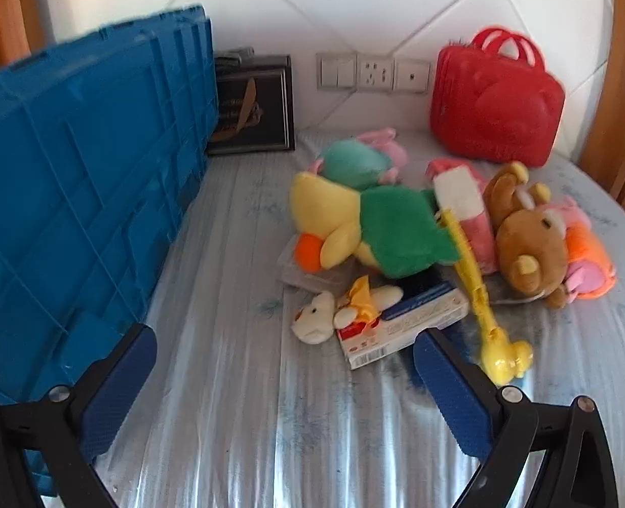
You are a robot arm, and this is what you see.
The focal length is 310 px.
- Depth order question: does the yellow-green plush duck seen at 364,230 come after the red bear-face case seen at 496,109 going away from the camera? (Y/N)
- N
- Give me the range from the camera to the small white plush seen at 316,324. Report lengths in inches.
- approx. 11.9 in
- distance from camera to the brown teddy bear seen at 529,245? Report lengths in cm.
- approx. 29.2 cm
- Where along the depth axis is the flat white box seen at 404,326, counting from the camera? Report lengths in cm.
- approx. 29.1 cm
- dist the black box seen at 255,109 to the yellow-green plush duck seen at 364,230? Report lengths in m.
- approx. 0.340 m
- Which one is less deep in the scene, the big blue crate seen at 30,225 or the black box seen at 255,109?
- the big blue crate
